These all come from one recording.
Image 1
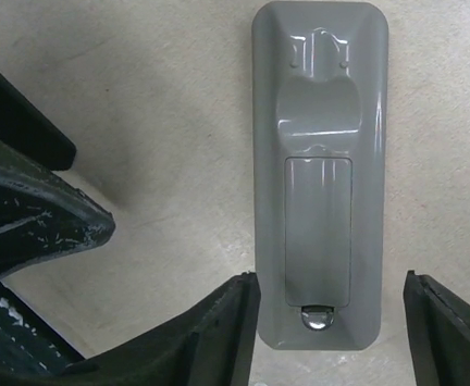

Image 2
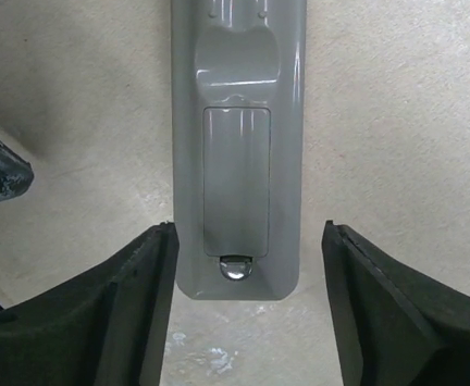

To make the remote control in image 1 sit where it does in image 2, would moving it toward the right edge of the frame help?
No.
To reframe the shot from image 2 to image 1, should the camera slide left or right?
Left.
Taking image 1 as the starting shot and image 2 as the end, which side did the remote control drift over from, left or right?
Right.
